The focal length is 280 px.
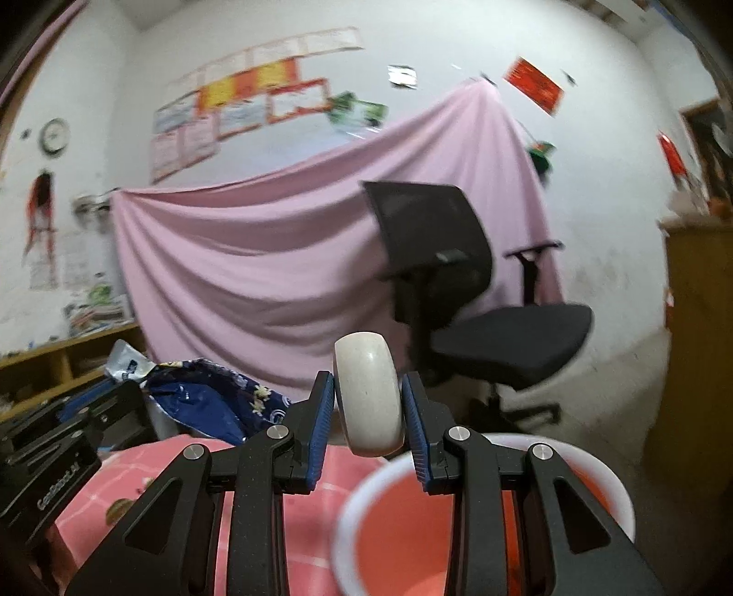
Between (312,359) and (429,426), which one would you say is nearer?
(429,426)

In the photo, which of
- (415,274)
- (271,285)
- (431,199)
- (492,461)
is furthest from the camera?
(271,285)

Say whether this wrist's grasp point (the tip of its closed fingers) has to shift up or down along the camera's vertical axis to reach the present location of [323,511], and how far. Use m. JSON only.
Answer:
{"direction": "down", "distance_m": 0.160}

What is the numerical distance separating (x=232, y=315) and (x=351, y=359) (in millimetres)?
988

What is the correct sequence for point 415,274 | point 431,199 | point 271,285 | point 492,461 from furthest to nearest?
point 271,285 > point 431,199 > point 415,274 > point 492,461

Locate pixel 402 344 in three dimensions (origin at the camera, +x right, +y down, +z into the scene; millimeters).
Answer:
(137, 140, 1011)

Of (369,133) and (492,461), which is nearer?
(492,461)

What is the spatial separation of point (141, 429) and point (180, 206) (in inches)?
44.10

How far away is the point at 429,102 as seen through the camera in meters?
0.97

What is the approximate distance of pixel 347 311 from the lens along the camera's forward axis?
998 mm

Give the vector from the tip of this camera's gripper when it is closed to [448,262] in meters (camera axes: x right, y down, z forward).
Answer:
(0.146, -0.112, 0.344)

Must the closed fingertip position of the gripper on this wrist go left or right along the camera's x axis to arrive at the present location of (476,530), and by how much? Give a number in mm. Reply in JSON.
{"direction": "right", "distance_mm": 21}

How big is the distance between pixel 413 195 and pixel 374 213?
201 mm

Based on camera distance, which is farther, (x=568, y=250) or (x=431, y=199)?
(x=568, y=250)

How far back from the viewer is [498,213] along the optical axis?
976mm

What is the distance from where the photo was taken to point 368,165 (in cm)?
97.8

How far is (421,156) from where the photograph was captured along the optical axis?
97.9 centimetres

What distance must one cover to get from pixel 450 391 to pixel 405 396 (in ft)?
3.62

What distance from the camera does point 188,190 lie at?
92.2 centimetres

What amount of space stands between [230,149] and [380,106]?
67.1cm

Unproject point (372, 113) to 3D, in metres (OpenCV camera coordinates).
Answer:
(0.035, -0.805, 0.979)

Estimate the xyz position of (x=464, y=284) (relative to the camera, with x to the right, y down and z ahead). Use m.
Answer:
(0.341, -0.073, 0.917)

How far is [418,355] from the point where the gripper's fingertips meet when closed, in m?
0.51

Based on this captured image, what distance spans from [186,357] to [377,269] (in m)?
0.83

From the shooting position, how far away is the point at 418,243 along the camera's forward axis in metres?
0.77

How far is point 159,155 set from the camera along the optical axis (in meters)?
0.96

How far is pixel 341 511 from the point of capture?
215 mm
